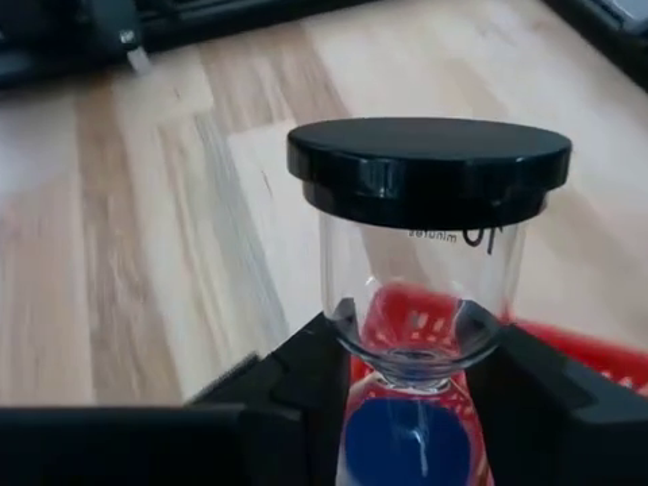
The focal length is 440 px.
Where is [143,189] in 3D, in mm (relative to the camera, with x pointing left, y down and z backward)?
(104, -31, -265)

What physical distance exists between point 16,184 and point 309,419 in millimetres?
285

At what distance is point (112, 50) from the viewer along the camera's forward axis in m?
0.306

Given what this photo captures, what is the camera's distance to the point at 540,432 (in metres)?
0.063

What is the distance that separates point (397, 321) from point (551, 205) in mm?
197

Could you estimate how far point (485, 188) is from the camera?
0.200ft

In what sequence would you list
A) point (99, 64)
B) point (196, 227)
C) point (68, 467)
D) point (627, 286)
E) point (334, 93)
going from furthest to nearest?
1. point (99, 64)
2. point (334, 93)
3. point (196, 227)
4. point (627, 286)
5. point (68, 467)

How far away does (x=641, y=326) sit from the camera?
0.192m

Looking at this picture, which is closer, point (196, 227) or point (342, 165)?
point (342, 165)

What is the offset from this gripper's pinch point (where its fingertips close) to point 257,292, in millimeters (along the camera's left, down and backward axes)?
(53, 6, -114)

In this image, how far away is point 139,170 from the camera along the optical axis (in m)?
0.273

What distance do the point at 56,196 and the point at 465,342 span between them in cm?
26.7

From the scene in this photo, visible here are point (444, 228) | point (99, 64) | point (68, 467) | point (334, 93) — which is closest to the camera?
point (68, 467)

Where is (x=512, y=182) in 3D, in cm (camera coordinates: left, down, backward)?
(-2.7, -0.9, -6.1)

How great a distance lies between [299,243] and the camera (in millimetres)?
235

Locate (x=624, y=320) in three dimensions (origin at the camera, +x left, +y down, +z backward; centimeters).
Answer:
(-14.2, 3.7, -19.4)

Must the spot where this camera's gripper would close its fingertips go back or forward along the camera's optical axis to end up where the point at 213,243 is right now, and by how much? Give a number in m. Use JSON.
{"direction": "forward", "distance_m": 0.132}

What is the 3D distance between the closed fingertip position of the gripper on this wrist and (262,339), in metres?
0.115

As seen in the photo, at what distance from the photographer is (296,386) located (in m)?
0.065

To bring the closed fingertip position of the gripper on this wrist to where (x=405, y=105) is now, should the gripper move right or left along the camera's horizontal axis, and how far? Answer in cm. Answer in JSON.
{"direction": "right", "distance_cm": 3.3}

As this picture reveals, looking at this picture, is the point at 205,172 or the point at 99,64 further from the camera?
the point at 99,64

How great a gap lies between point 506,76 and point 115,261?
0.893 ft

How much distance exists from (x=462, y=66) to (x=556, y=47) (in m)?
0.075

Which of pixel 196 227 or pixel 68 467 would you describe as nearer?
pixel 68 467

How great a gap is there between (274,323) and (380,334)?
5.54 inches

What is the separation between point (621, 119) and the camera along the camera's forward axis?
0.263 m

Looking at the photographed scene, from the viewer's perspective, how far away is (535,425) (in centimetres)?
6.4
